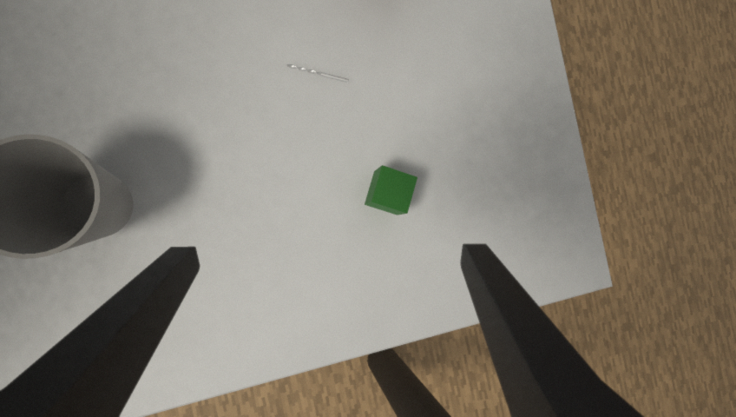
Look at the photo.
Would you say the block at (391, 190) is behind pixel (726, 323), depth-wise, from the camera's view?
no
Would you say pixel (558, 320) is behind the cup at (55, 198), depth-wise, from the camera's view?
yes
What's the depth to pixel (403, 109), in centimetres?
38.3
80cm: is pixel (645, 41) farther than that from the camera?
yes
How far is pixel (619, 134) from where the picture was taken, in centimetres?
138.1
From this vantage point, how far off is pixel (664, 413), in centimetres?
134.5
